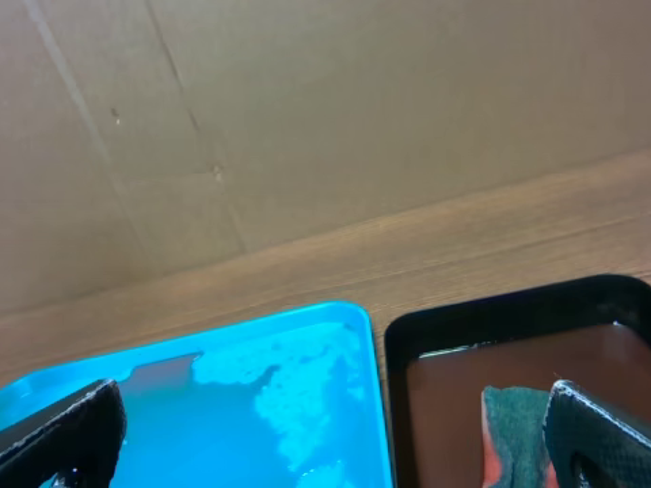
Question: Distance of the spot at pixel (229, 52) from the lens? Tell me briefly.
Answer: About 55.2 centimeters.

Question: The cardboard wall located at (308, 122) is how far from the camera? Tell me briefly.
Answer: Around 58.7 centimeters.

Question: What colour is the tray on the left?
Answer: Bright blue

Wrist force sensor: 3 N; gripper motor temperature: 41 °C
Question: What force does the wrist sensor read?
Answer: 3 N

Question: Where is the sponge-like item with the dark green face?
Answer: It is in the black-rimmed tray.

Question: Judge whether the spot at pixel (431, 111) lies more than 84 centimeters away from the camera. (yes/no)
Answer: no

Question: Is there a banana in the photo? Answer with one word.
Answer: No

